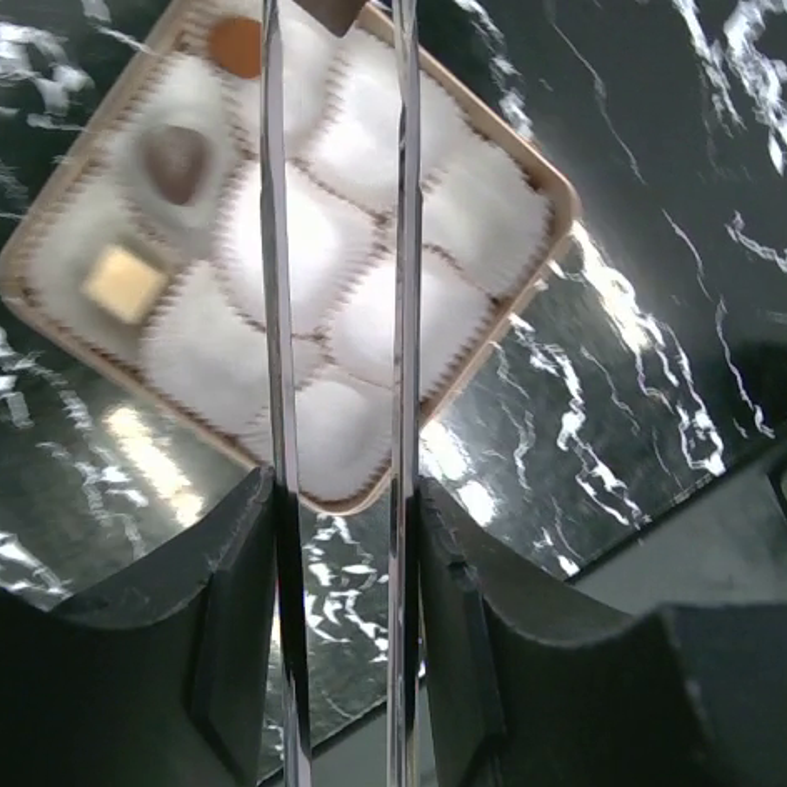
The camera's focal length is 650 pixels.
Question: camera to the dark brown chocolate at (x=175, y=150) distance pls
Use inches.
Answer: 11.4 in.

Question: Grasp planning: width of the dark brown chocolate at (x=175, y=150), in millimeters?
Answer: 28 mm.

